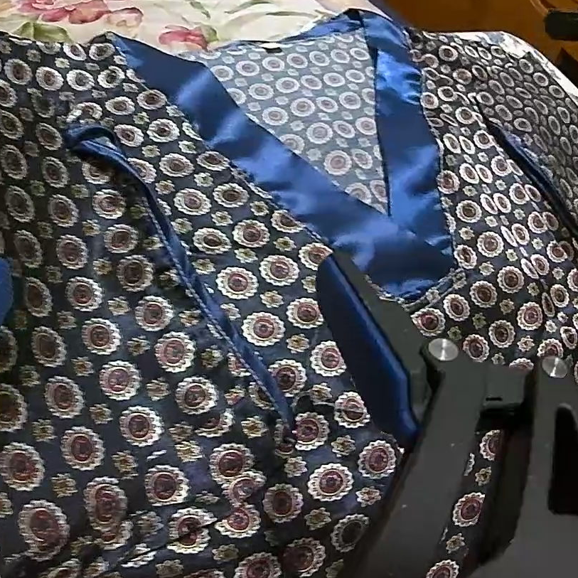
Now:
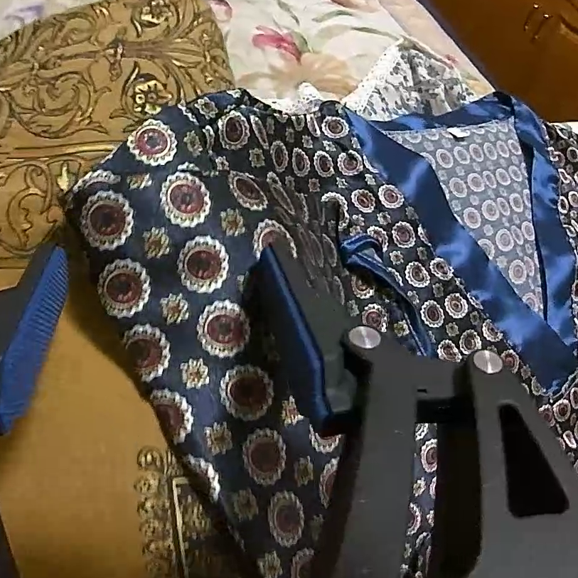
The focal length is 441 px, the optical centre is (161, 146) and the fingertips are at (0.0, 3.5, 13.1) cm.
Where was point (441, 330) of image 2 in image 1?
[204, 219]
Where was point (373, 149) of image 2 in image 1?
[141, 64]
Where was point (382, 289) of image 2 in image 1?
[119, 175]
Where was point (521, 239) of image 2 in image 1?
[351, 133]
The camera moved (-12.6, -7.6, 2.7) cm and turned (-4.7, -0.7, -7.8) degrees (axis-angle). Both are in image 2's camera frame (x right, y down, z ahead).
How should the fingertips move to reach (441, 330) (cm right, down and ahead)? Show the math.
Match in image 1: (204, 219)
Lens distortion: too large to triangulate
Depth by eye ~ 18.0 cm
Right of the camera ~ 14.5 cm
Down from the camera ~ 9.6 cm
From the fingertips = (right, down, depth) - fingertips = (14.5, 9.6, 18.0) - (0.0, 3.5, 13.1) = (14.5, 6.1, 4.9) cm
Between the fingers? no
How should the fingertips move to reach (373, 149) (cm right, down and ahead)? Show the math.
Match in image 1: (141, 64)
Lens distortion: too large to triangulate
Depth by eye ~ 24.2 cm
Right of the camera ~ 12.7 cm
Down from the camera ~ 0.2 cm
From the fingertips = (right, down, depth) - fingertips = (12.7, 0.2, 24.2) - (0.0, 3.5, 13.1) = (12.7, -3.3, 11.1) cm
Between the fingers? no
